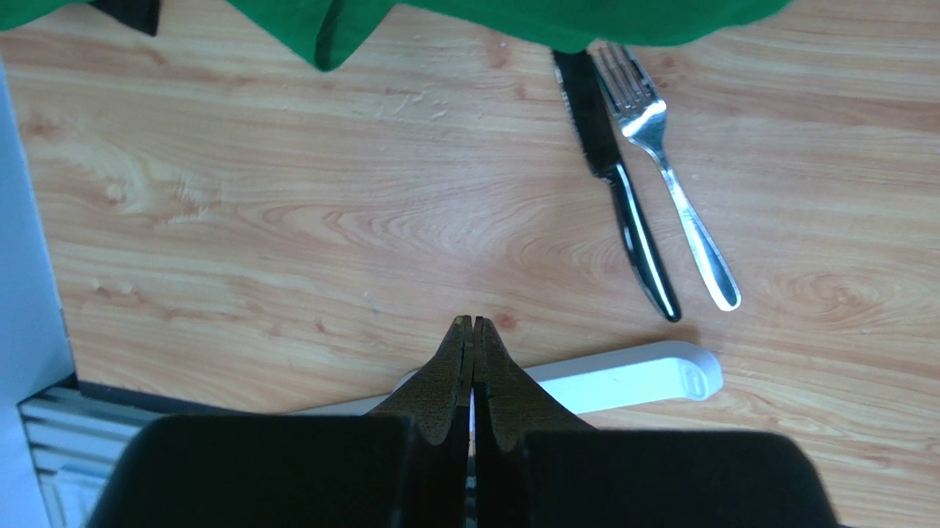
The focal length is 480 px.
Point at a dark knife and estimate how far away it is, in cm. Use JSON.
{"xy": [576, 70], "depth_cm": 25.4}
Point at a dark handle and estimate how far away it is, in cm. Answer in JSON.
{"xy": [634, 229], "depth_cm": 27.5}
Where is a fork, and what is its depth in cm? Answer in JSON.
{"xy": [634, 101], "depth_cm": 25.2}
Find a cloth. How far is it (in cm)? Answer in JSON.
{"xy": [321, 26], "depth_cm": 25.5}
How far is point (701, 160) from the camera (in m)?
0.26
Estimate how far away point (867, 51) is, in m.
0.23
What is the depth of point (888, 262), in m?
0.27
